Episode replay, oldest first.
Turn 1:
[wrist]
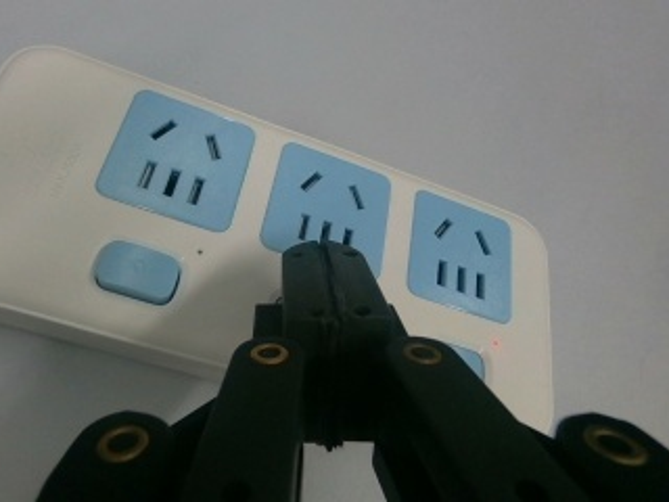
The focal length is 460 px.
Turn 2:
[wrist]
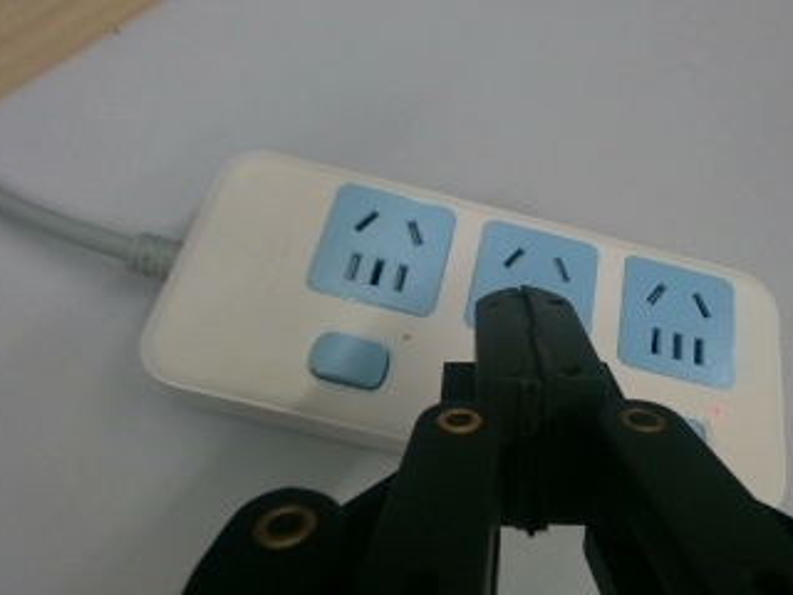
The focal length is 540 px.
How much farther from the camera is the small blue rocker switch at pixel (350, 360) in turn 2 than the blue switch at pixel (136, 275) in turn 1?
2.8 centimeters.
